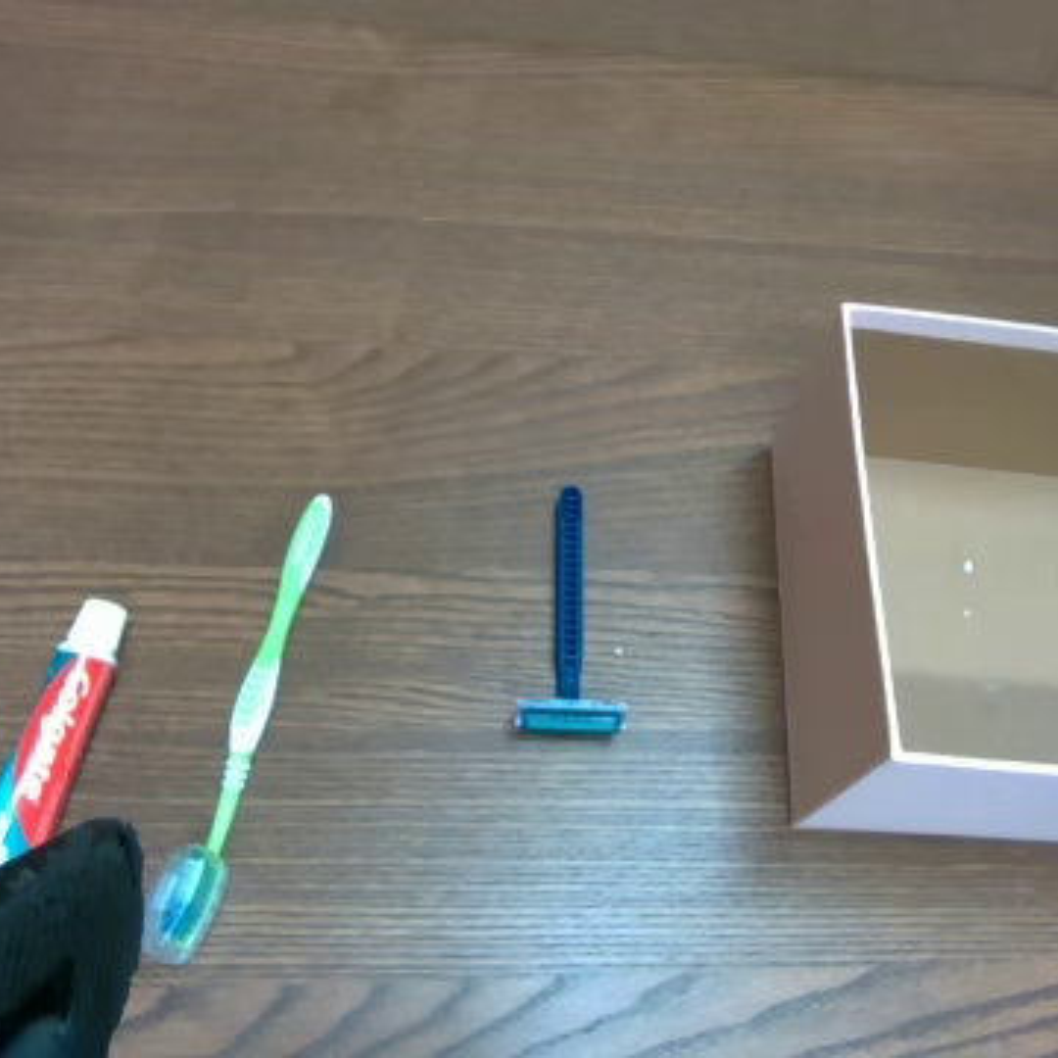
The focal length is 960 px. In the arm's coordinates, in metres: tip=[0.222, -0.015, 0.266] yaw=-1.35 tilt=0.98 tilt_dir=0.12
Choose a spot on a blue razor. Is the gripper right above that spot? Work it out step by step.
Blue razor: pixel (562, 715)
Where the gripper would land: (491, 1013)
Offset right in the image ≈ 0.020 m
Offset up in the image ≈ 0.106 m
Image right, in the arm's axes = (cos(yaw), sin(yaw)) = (cos(-1.35), sin(-1.35)) = (0.219, -0.976)
Image up, in the arm's axes = (-sin(yaw), cos(yaw)) = (0.976, 0.219)
Move = offset right · image right + offset up · image up = 0.020 · (0.219, -0.976) + 0.106 · (0.976, 0.219) = (0.108, 0.004) m
Target = tip + move = (0.222, -0.015) + (0.108, 0.004) = (0.330, -0.011) m
Length of the move = √(0.108² + 0.004²) = 0.108 m
Lined up (within 0.02 m)? 0.108 ≥ 0.02, so no
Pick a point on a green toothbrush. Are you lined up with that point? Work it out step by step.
Green toothbrush: pixel (189, 891)
Where the gripper would land: (491, 1013)
Offset right in the image ≈ -0.108 m
Offset up in the image ≈ 0.035 m
Image right, in the arm's axes = (cos(yaw), sin(yaw)) = (cos(-1.35), sin(-1.35)) = (0.219, -0.976)
Image up, in the arm's axes = (-sin(yaw), cos(yaw)) = (0.976, 0.219)
Move = offset right · image right + offset up · image up = -0.108 · (0.219, -0.976) + 0.035 · (0.976, 0.219) = (0.011, 0.113) m
Target = tip + move = (0.222, -0.015) + (0.011, 0.113) = (0.233, 0.098) m
Length of the move = √(0.011² + 0.113²) = 0.114 m
Lined up (within 0.02 m)? 0.114 ≥ 0.02, so no
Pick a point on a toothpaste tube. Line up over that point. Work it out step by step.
Toothpaste tube: pixel (19, 821)
Where the gripper would land: (491, 1013)
Offset right in the image ≈ -0.167 m
Offset up in the image ≈ 0.056 m
Image right, in the arm's axes = (cos(yaw), sin(yaw)) = (cos(-1.35), sin(-1.35)) = (0.219, -0.976)
Image up, in the arm's axes = (-sin(yaw), cos(yaw)) = (0.976, 0.219)
Move = offset right · image right + offset up · image up = -0.167 · (0.219, -0.976) + 0.056 · (0.976, 0.219) = (0.018, 0.175) m
Target = tip + move = (0.222, -0.015) + (0.018, 0.175) = (0.240, 0.160) m
Length of the move = √(0.018² + 0.175²) = 0.176 m
Lined up before the move (within 0.02 m)? 0.176 ≥ 0.02, so no
